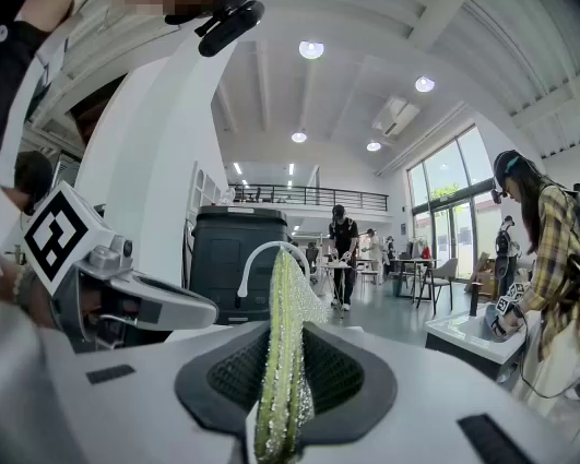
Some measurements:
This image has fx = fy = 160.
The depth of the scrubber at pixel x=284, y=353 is 0.08 metres.
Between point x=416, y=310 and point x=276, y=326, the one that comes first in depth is point x=276, y=326.
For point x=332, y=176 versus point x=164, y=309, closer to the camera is point x=164, y=309.
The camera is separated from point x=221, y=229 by 0.82 metres.
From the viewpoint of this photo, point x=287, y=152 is 5.95 metres away.
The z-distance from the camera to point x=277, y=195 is 6.47 metres.
